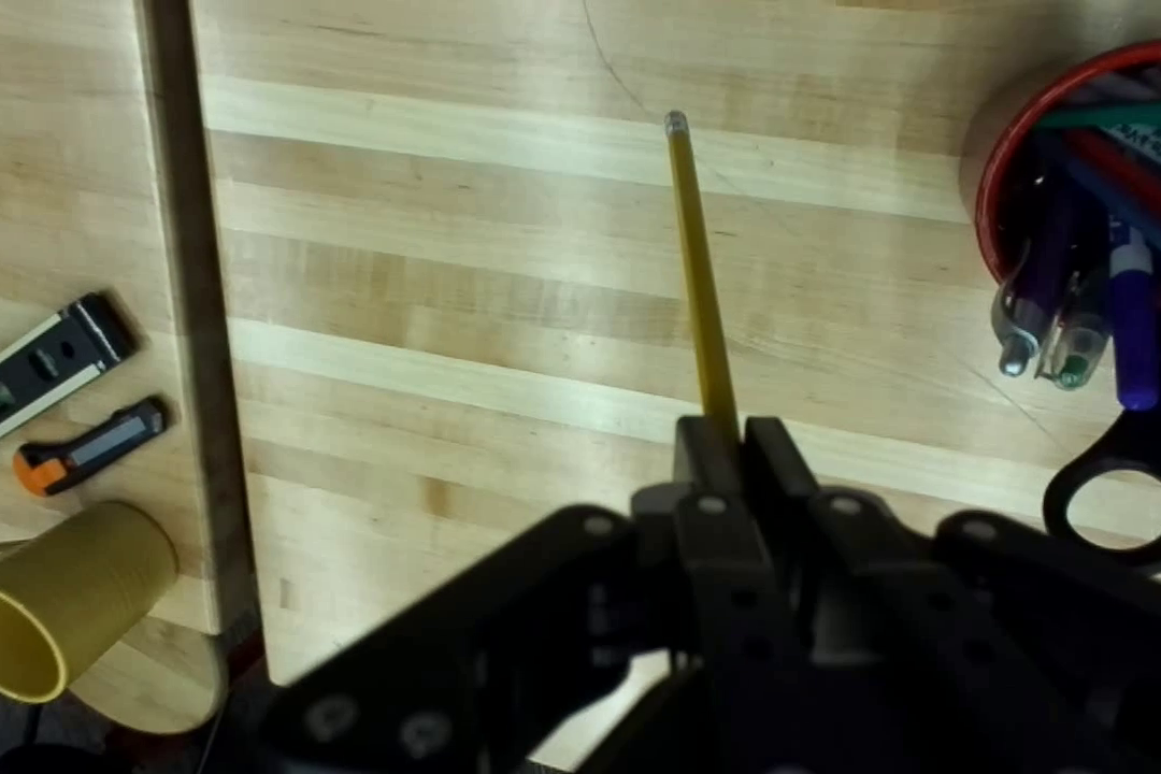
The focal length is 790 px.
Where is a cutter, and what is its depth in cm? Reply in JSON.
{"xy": [94, 442], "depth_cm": 51.6}
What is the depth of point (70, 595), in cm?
49.5
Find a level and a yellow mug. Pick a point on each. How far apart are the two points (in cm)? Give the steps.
Level: at (17, 382), depth ≈ 51.0 cm
Yellow mug: at (68, 601), depth ≈ 49.2 cm
Offset in the image plane ≈ 14.4 cm
Depth offset = 51.0 − 49.2 = 1.8 cm
Straight-line distance = √(offset in the image plane² + depth offset²) = √(14.4² + 1.8²) = 14.5 cm
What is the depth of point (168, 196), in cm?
44.3
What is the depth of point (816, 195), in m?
0.350
